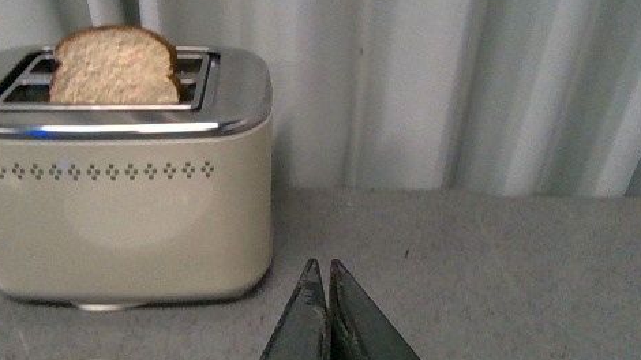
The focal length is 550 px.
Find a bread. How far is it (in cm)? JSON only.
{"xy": [108, 64], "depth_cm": 40.3}
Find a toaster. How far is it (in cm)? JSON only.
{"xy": [96, 203], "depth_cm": 39.2}
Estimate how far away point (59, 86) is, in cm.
40.7
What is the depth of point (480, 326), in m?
0.44
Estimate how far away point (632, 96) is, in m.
0.54
